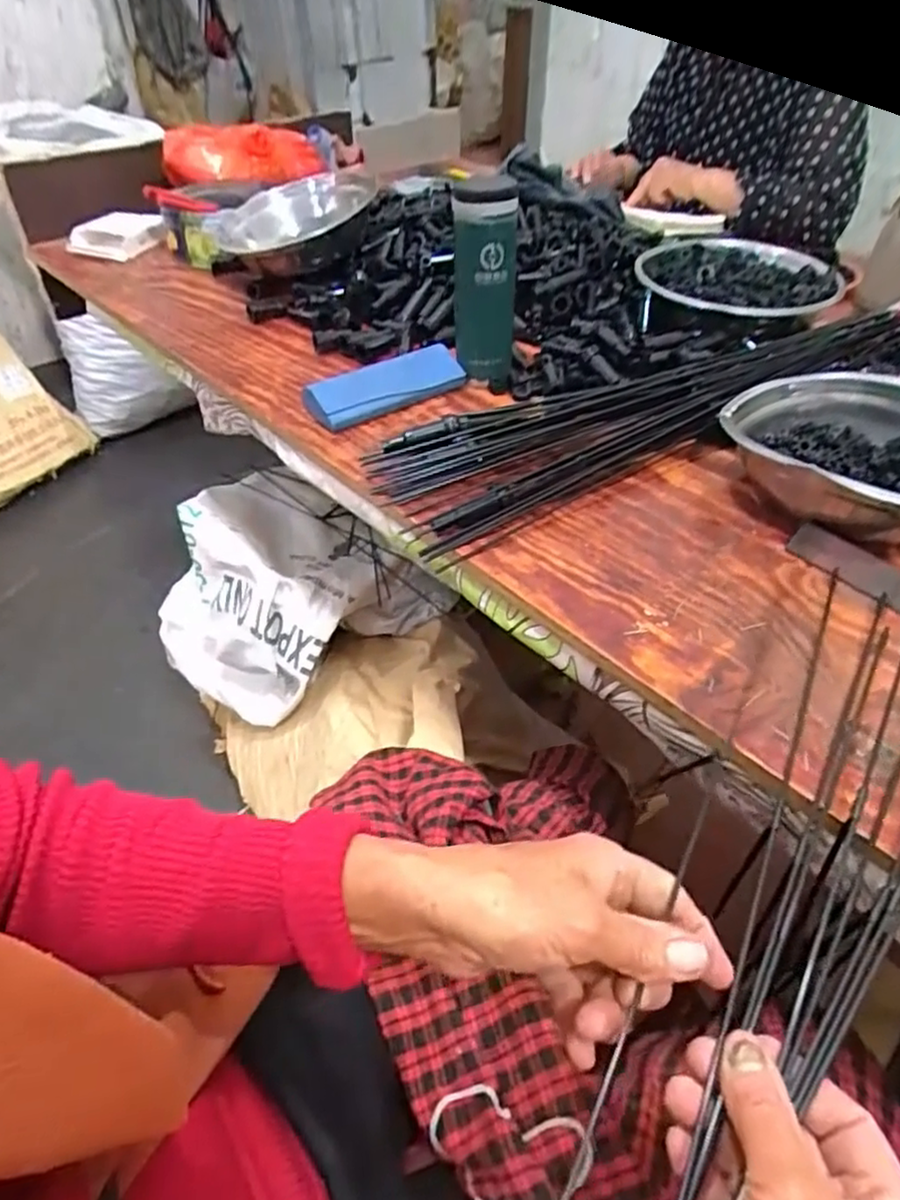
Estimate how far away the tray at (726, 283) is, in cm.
76.0
